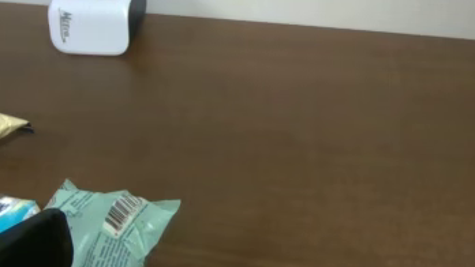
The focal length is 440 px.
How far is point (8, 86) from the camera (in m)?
0.454
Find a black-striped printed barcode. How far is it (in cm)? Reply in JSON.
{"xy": [127, 205], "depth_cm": 27.1}
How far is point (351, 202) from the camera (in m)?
0.342
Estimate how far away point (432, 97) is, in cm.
48.8
